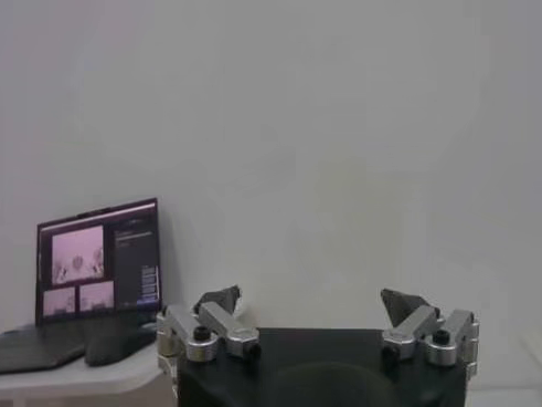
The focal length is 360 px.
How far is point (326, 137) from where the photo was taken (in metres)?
0.734

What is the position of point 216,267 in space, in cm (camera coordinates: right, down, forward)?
(-11.7, 14.0, 81.0)

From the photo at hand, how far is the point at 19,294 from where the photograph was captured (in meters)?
1.003

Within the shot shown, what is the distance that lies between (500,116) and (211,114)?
0.584 metres

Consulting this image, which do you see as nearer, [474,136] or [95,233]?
[474,136]

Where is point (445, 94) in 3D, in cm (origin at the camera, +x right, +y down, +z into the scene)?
(32.7, -20.4, 65.6)

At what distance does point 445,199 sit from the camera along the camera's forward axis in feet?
2.132

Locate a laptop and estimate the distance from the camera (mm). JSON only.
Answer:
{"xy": [97, 271], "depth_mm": 864}

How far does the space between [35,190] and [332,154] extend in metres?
0.792

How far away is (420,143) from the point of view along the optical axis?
2.196 feet

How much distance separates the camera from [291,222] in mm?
753

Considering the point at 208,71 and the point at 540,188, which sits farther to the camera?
the point at 208,71

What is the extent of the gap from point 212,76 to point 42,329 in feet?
2.247

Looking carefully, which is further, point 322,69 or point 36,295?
point 36,295

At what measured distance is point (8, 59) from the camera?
104.4 cm

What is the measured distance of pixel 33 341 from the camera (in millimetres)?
728

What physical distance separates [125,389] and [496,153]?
0.683m

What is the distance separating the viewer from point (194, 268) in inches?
32.62
